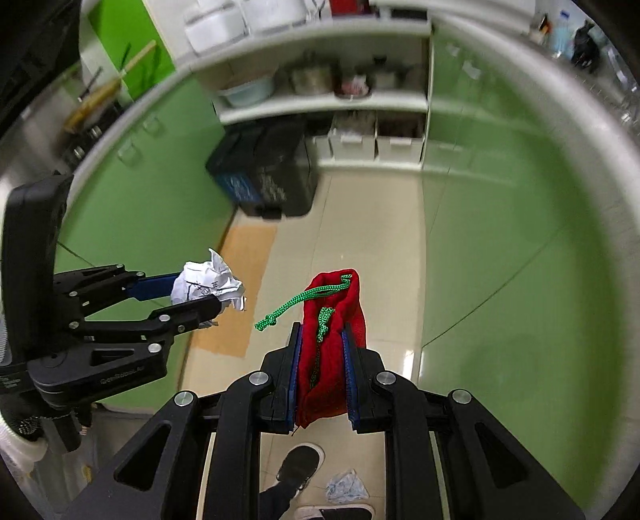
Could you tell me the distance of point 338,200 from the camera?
3.707 ft

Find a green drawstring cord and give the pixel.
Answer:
(322, 291)

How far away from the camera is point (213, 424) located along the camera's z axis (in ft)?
0.20

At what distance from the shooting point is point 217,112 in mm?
893

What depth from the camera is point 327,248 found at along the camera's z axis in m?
1.03

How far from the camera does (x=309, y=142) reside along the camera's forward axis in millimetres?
1006

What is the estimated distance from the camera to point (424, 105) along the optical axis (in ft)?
2.40

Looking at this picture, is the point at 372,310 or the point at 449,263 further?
the point at 372,310

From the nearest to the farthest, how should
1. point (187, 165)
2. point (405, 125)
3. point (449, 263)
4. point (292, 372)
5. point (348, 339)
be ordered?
point (292, 372) < point (348, 339) < point (449, 263) < point (187, 165) < point (405, 125)

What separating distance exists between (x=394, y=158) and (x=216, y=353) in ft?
3.85

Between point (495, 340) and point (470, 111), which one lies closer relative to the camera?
point (495, 340)

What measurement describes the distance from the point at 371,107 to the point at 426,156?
309 millimetres

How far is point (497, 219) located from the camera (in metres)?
0.26

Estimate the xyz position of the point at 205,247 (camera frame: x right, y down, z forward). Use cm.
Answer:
(-52.6, -10.9, 101.6)

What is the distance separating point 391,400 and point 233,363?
95.4 centimetres

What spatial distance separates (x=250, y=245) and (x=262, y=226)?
110 millimetres

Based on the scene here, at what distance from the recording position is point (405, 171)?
106.3cm

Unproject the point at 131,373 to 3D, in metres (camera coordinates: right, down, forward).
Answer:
(-0.091, 0.049, 0.083)
